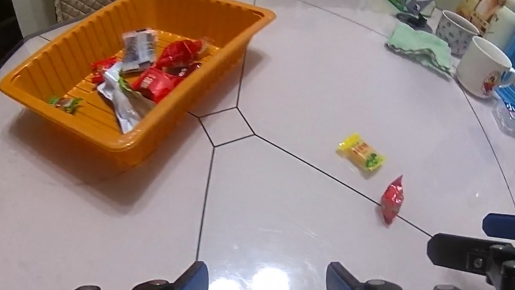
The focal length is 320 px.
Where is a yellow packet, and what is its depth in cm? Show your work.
Position in the image: (361, 154)
Edge pixels: (344, 139), (377, 169)
Apparent size = √((377 - 344)² + (169 - 139)²) = 45 px
Actual size ≈ 4.6 cm
Depth = focal length × actual size / apparent size = 320 × 4.6 / 45 = 32.7 cm
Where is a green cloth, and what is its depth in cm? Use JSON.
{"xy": [419, 47], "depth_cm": 45.5}
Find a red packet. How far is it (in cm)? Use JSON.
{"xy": [393, 200], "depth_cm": 27.2}
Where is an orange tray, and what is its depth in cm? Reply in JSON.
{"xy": [230, 9], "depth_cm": 35.9}
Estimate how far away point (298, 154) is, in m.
0.315
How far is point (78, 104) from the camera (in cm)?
31.2
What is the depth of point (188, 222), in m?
0.259
